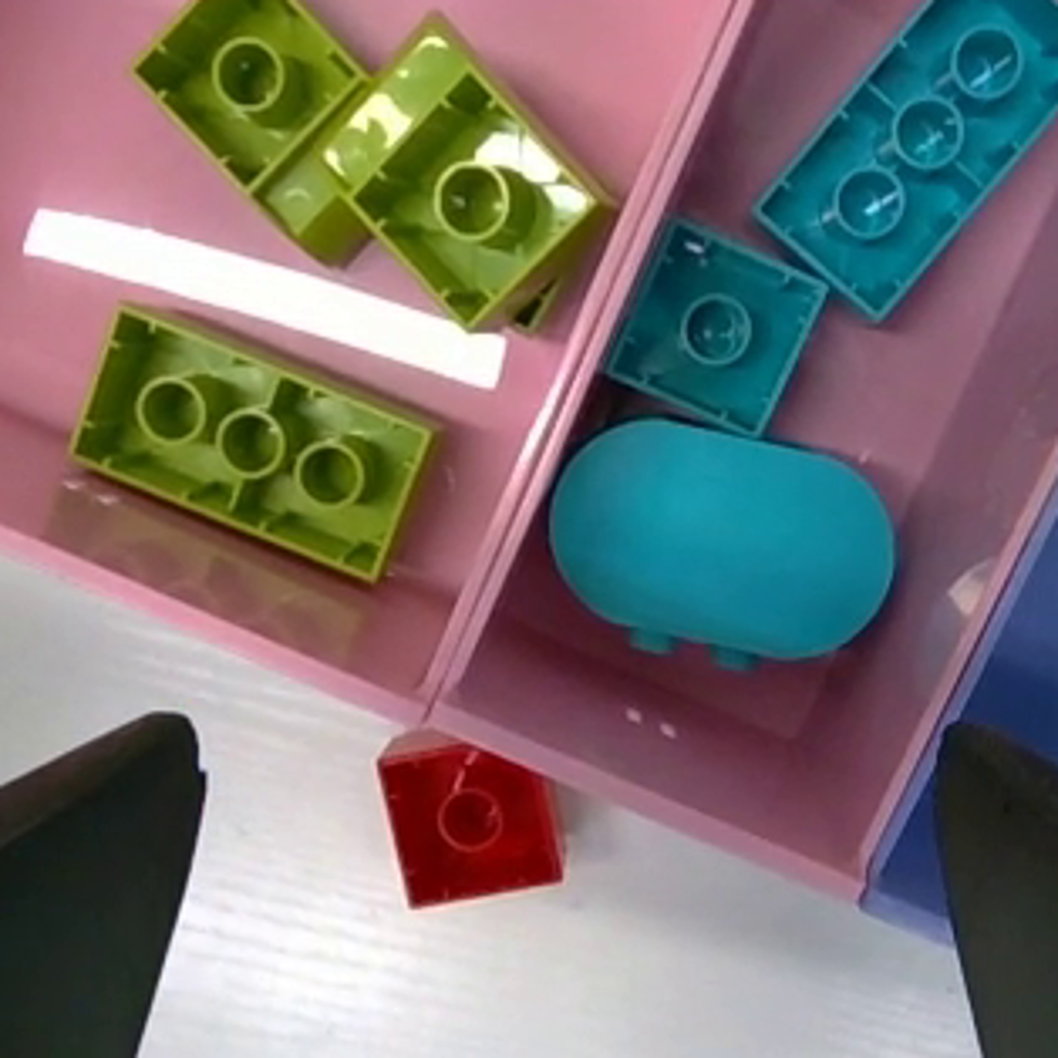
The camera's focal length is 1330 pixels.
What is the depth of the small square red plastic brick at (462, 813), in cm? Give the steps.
Actual span ≈ 3.3 cm
Edge pixels: (393, 827), (552, 797)
Span in pixels = √((552 − 393)² + (827 − 797)²) = 162 px
Depth = focal length × actual span ÷ span in pixels = 1330 × 3.3 ÷ 162 = 27.1 cm
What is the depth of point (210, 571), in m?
0.225
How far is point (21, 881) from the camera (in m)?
0.106
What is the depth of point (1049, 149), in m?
0.259
